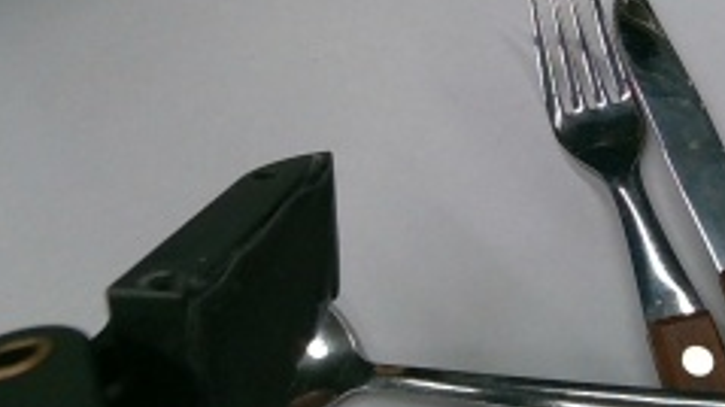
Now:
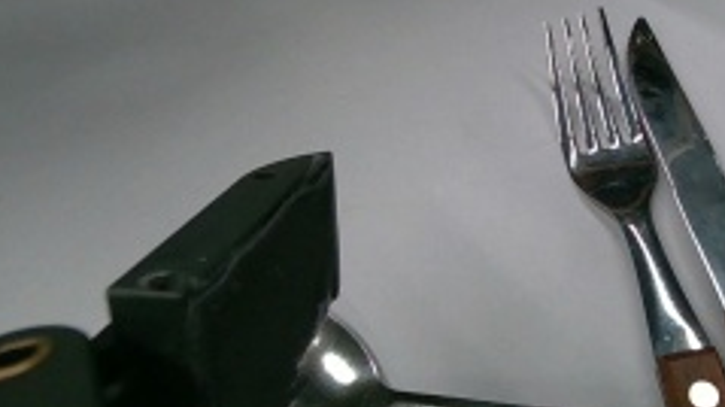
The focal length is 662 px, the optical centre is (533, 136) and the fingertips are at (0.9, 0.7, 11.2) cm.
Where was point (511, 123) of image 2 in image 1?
[492, 82]
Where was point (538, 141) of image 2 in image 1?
[521, 101]
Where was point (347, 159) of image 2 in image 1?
[323, 127]
